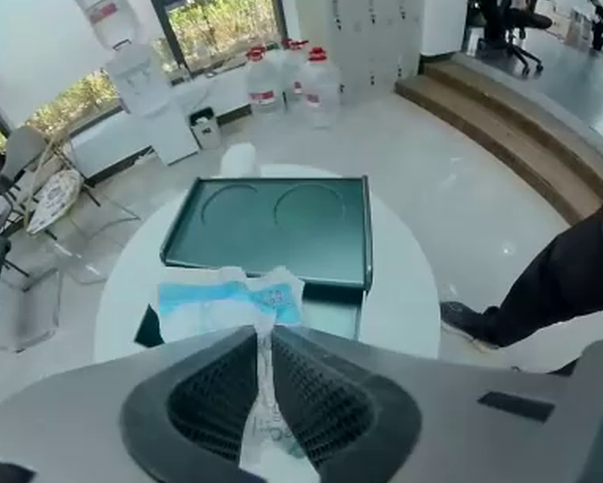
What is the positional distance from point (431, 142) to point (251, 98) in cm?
150.7

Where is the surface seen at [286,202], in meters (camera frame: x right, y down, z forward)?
(-0.019, -0.051, 0.314)

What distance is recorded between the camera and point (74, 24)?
3.038 feet

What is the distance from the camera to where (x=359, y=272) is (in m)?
0.258

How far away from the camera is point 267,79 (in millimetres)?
1690

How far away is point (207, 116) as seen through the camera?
5.712 ft

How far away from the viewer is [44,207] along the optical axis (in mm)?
846

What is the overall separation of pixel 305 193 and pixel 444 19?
8.825ft

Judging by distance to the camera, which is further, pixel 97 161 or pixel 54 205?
pixel 97 161

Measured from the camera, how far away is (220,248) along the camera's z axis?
11.19 inches

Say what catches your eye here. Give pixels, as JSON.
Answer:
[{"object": "packet", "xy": [226, 300]}]

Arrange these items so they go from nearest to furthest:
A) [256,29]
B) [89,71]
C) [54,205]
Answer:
[54,205] < [89,71] < [256,29]

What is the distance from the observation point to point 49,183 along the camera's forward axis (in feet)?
3.099

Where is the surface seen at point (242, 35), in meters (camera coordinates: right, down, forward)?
(-0.513, -2.017, 1.781)

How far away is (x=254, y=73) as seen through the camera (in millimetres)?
1625

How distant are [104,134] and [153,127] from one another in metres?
0.650

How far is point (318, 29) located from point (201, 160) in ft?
4.612

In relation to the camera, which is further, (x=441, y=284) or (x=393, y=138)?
(x=393, y=138)
